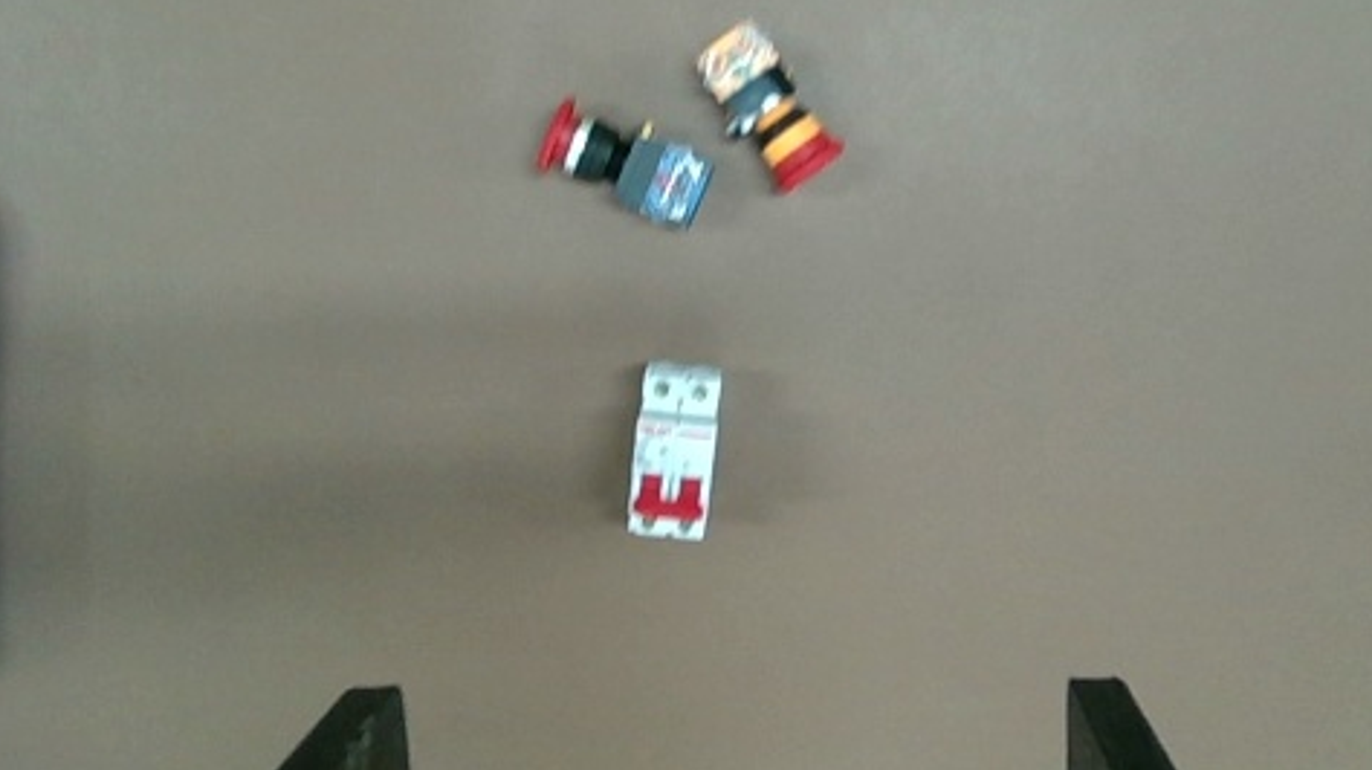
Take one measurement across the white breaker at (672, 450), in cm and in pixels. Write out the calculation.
Real span ≈ 3.5 cm
Endpoints: (636, 447), (714, 455)
Span in the image = √((714 − 636)² + (455 − 447)²) = 78 px
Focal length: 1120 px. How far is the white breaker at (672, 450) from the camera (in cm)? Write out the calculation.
Depth = focal length × real span ÷ span in the image = 1120 × 3.5 ÷ 78 = 50.3 cm
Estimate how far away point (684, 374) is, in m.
0.524
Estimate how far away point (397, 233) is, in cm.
54.2
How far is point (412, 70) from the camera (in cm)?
53.5
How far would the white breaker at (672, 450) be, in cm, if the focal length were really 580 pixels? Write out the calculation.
Depth = focal length × real span ÷ span in the image = 580 × 3.5 ÷ 78 = 26.0 cm
